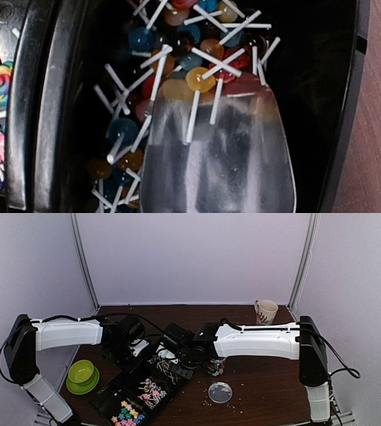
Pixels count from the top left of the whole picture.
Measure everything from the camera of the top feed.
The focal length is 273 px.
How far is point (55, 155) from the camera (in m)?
0.075
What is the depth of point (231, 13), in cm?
14.3
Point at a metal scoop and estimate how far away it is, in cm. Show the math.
Location: (218, 180)
Opposite edges: (140, 211), (295, 197)
Apparent size = √((295 - 140)² + (211 - 197)²) = 156 px
True size ≈ 6.3 cm
Distance = focal length · true size / apparent size = 273 · 6.3 / 156 = 11.0 cm
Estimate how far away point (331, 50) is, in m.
0.114
